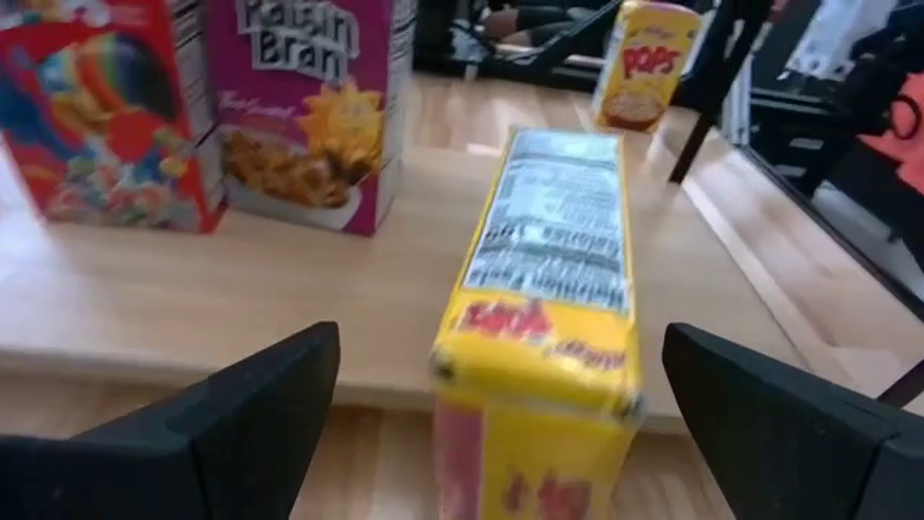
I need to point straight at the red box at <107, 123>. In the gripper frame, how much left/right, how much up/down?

0.150 m left, 0.045 m up

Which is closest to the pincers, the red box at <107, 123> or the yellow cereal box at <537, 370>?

the yellow cereal box

